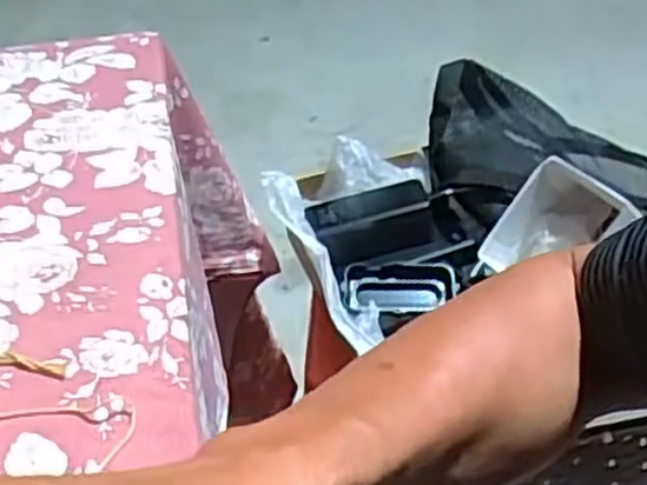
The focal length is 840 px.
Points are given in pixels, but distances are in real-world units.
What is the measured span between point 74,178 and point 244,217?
28.9cm

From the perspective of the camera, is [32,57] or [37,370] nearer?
[37,370]

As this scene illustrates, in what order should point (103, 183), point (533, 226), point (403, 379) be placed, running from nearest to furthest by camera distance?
point (403, 379) → point (103, 183) → point (533, 226)

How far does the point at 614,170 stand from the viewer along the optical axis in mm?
932

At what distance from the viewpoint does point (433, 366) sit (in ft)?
1.103

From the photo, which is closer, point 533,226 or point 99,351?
point 99,351

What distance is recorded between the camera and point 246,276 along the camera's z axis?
0.877m

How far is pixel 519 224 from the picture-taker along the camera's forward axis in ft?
2.572

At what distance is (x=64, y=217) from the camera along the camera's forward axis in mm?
536

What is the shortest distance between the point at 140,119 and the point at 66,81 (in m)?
0.091

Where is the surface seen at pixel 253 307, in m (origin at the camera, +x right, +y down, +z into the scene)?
(-0.085, 0.080, 1.024)

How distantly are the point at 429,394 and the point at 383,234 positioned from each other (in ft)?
1.740

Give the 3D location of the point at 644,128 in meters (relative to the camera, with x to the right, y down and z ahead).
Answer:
(0.712, -0.253, 1.885)

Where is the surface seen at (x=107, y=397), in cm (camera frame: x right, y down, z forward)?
(-11.1, 8.0, 42.7)

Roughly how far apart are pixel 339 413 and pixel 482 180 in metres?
0.626

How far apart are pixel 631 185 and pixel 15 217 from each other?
675 millimetres

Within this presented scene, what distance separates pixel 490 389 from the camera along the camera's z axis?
34.3cm

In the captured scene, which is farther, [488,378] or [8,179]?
[8,179]

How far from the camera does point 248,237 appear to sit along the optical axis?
2.803 feet

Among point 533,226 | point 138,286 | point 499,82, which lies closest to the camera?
point 138,286

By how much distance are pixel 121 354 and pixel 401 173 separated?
49.6 cm

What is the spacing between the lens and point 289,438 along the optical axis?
0.912ft

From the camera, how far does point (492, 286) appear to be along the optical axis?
1.312ft
